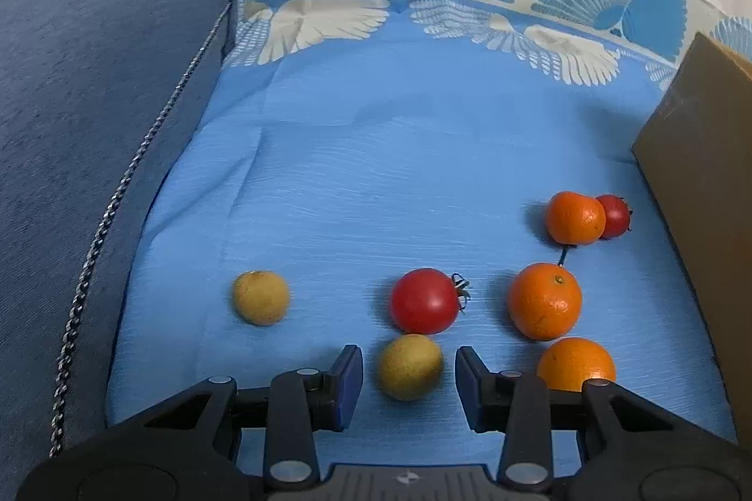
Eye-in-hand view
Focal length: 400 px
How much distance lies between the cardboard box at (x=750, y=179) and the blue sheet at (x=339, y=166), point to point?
The Euclidean distance from the cardboard box at (x=750, y=179) to the blue sheet at (x=339, y=166) measures 0.268 m.
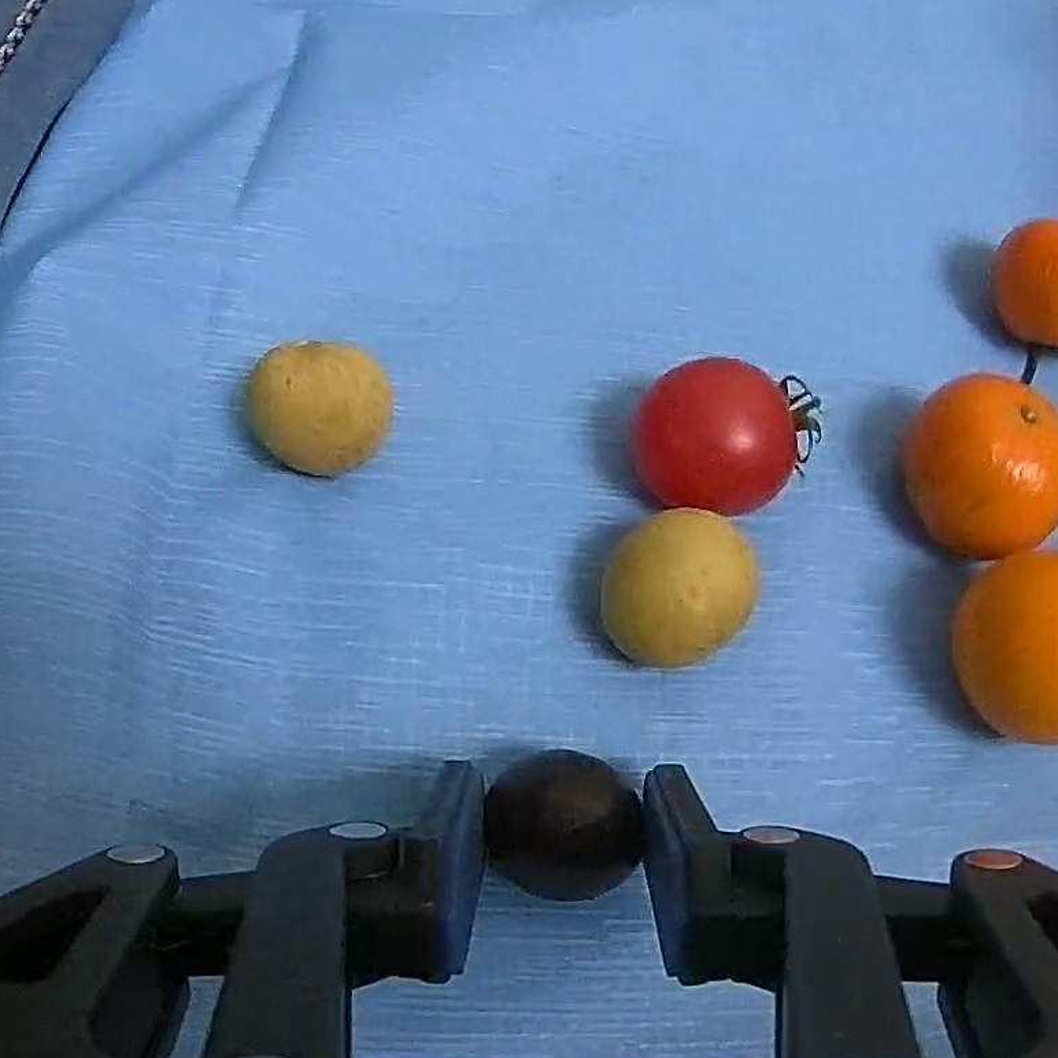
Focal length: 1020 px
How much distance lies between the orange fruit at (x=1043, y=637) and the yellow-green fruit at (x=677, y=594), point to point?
The Euclidean distance from the orange fruit at (x=1043, y=637) to the yellow-green fruit at (x=677, y=594) measures 0.070 m.
